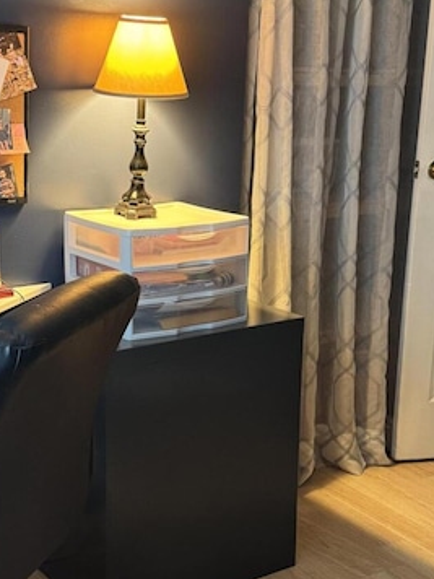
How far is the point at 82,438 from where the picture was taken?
5.63 feet

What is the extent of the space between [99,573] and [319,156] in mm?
1494

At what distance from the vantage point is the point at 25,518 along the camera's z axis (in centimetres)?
157

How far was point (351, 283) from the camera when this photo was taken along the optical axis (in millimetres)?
3140

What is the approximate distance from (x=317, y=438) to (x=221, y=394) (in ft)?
3.38

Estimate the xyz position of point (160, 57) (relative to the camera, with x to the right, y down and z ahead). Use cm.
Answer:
(-15, -61, 243)

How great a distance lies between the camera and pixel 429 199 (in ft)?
10.3

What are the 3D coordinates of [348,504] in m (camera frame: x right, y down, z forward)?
(0.42, 0.70, 3.01)

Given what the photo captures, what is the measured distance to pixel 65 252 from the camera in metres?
2.67

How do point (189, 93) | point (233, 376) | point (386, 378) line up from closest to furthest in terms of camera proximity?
point (233, 376), point (189, 93), point (386, 378)

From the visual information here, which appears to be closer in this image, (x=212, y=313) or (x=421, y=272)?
(x=212, y=313)

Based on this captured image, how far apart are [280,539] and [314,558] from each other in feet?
0.51

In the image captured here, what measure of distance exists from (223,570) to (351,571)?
0.39 meters

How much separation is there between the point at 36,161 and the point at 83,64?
0.31 meters

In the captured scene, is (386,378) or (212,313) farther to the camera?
(386,378)

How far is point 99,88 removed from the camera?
244 cm

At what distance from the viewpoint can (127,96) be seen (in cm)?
245

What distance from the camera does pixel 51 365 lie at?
141 cm

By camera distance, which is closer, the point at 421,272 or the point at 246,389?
the point at 246,389

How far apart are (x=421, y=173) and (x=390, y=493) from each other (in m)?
1.07

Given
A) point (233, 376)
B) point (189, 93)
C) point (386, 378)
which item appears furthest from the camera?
point (386, 378)

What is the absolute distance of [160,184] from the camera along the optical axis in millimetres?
2817

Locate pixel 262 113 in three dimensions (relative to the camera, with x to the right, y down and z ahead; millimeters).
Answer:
(139, -551, 2891)
